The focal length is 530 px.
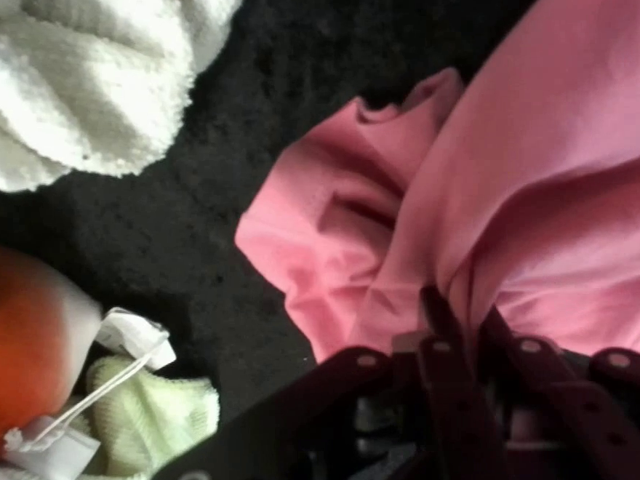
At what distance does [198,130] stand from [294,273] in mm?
62

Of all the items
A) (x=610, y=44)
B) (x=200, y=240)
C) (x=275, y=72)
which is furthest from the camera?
(x=200, y=240)

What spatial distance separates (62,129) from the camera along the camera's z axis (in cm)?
15.4

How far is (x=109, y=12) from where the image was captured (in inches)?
5.94

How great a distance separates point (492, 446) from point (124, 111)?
0.134m

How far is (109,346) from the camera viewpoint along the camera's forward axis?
0.795ft

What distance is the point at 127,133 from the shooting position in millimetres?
166

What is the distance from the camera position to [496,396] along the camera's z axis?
0.132 meters

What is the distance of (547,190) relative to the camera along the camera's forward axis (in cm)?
14.5

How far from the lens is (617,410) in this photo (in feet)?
0.305

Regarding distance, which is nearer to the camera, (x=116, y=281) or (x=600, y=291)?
(x=600, y=291)

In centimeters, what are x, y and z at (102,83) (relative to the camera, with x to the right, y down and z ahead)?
(-6.0, -4.3, 15.3)

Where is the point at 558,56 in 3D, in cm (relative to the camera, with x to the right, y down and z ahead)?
(6.1, -4.7, 13.3)

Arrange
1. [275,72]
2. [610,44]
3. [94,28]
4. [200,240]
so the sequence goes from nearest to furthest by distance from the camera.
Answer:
[610,44] → [94,28] → [275,72] → [200,240]

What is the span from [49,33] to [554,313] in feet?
0.550

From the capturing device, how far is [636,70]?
0.129m

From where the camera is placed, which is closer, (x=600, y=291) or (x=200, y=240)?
(x=600, y=291)

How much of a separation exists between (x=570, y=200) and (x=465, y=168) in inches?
1.21

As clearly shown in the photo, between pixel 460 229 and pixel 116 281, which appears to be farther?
pixel 116 281

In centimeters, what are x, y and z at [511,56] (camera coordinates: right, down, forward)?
(5.1, -4.9, 13.9)

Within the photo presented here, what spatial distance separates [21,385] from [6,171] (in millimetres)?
85

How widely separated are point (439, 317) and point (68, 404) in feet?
0.543

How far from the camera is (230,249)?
0.223m
